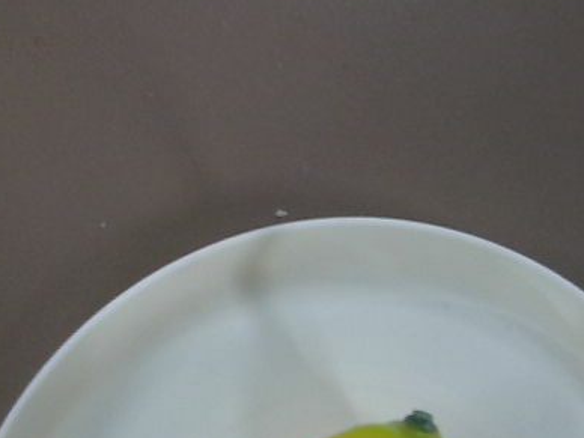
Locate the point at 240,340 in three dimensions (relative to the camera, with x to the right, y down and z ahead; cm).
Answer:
(-1.4, 3.2, 18.6)

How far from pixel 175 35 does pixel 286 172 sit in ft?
0.17

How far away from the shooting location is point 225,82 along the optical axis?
0.652 ft

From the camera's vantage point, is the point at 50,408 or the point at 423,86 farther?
the point at 423,86

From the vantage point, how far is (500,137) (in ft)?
0.66

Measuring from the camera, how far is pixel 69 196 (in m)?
0.19

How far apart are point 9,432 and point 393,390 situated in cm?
9.8

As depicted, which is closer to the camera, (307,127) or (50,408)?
(50,408)

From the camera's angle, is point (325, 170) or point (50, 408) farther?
point (325, 170)

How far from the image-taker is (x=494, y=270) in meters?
0.19

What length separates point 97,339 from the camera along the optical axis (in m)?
0.18

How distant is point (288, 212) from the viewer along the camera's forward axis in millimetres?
196

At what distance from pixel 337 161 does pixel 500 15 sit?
0.214 feet

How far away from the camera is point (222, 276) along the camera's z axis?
0.18 m

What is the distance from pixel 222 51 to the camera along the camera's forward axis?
0.20 metres

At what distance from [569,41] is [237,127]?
10.1 cm

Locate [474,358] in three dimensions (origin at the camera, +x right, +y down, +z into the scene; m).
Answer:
(0.049, 0.037, 0.188)

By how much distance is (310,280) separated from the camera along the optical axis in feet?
0.61

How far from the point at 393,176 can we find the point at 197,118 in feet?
0.19

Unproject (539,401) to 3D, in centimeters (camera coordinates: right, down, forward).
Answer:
(6.6, 4.9, 18.8)

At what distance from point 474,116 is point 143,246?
10.1 cm
